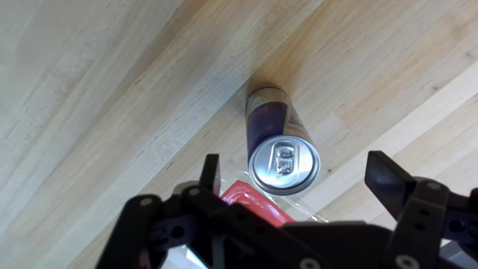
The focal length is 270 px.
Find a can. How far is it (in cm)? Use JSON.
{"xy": [282, 155], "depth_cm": 19.5}
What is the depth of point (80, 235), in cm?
40.3
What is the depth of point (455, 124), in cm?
32.9
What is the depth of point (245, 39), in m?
0.29
